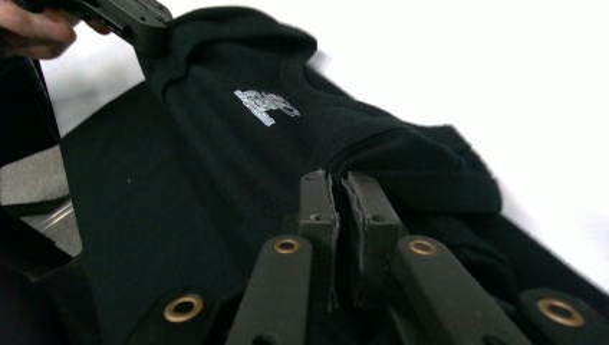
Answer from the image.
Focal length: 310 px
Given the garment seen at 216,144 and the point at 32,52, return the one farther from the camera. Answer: the point at 32,52
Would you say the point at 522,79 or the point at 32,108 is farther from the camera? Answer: the point at 32,108
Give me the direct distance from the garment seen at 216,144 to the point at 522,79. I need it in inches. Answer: 7.3 inches
